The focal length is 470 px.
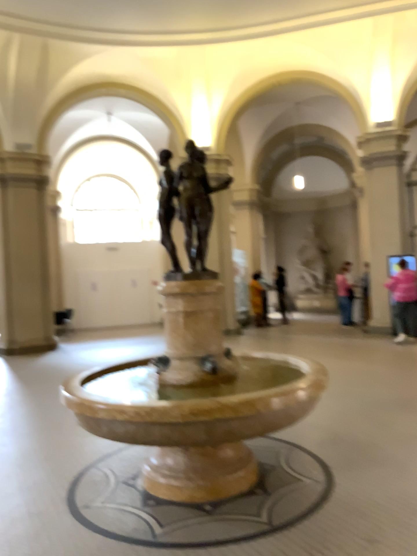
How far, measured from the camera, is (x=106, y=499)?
3.26 metres

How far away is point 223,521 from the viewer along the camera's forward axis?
2889 mm

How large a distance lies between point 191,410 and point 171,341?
0.88 m

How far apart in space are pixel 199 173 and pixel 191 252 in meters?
0.59

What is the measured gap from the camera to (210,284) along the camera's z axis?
3.45 m

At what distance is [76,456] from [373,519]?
2506 mm

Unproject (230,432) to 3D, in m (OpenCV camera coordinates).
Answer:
(0.12, 0.90, 2.72)

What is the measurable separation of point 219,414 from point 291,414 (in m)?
0.47

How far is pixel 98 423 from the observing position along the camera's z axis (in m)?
2.91

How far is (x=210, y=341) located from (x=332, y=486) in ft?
4.29

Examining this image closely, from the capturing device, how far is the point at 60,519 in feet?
9.97

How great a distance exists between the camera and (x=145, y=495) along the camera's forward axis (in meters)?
3.28

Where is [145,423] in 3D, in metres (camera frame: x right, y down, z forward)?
(-0.37, 0.85, 2.71)

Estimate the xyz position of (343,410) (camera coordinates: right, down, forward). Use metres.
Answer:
(1.38, 1.39, 4.85)

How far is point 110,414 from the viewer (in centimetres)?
279

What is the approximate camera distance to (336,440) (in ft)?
13.5

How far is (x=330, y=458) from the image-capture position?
3.75 metres
